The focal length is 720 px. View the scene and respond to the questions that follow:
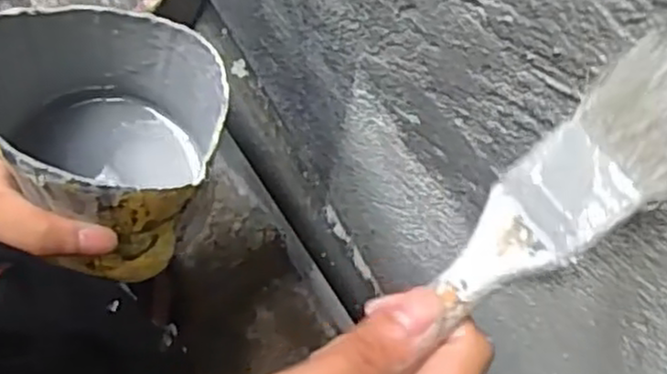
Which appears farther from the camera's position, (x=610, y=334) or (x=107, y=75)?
(x=610, y=334)

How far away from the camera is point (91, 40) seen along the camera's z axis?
0.32 metres

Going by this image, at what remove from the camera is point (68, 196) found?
0.27 metres

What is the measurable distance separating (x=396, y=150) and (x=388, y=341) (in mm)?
268

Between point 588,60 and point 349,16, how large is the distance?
188 mm

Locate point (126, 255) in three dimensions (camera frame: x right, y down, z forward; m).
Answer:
(-0.093, 0.031, 0.327)

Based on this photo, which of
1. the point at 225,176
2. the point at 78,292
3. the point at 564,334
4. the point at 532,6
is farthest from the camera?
the point at 225,176

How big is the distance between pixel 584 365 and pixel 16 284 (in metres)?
0.46

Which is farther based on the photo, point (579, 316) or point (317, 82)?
point (317, 82)

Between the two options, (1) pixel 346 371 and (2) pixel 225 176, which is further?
(2) pixel 225 176

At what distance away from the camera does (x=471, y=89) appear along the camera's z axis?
35.1 cm

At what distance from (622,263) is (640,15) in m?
0.15

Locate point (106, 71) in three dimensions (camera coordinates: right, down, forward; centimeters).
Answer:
(-10.6, -5.4, 34.0)

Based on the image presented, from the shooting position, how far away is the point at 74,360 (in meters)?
0.53

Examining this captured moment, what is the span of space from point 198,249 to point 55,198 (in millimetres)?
940

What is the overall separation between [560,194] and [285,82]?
0.41m

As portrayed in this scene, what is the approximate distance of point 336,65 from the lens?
1.609 ft

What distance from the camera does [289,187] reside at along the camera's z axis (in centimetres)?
44.6

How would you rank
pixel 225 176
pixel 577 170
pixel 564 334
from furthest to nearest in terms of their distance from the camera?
pixel 225 176 > pixel 564 334 > pixel 577 170

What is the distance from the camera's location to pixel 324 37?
18.72 inches

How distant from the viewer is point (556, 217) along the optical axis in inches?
9.22

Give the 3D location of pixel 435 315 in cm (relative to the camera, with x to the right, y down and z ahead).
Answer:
(3.5, 4.4, 24.6)

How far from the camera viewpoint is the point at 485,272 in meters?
0.24
